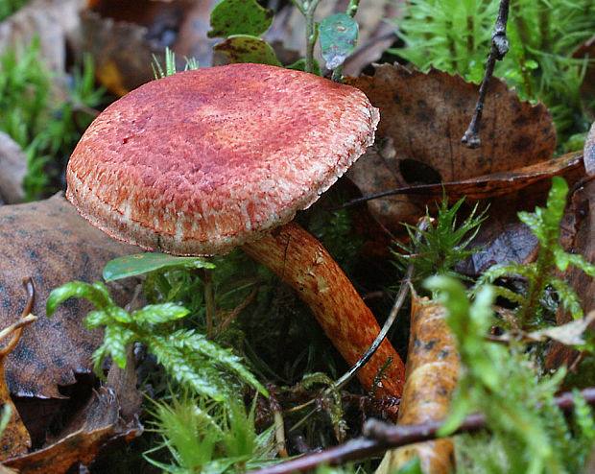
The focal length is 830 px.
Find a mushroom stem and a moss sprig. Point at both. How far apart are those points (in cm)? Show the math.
Mushroom stem: at (328, 300), depth: about 13.5 cm
Moss sprig: at (158, 341), depth: about 12.3 cm
Gap in the image plane: about 2.6 cm
Depth gap = 13.5 - 12.3 = 1.2 cm
Distance = sqrt(gap in the image plane^2 + depth gap^2) = sqrt(2.6^2 + 1.2^2) = 2.9 cm
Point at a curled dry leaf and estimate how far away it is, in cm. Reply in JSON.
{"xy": [455, 164], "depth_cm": 15.8}
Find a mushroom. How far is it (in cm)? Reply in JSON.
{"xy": [236, 181], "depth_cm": 11.7}
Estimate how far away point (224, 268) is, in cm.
15.5
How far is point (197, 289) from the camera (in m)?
0.156
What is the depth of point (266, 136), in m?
0.123
